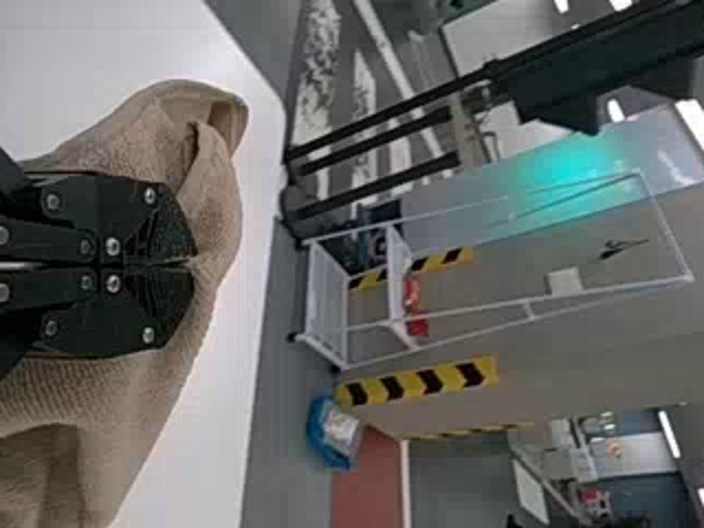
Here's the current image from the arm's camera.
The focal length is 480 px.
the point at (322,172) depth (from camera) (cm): 293
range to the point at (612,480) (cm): 1001
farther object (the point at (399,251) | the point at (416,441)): point at (416,441)
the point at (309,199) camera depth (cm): 266
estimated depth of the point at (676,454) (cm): 988
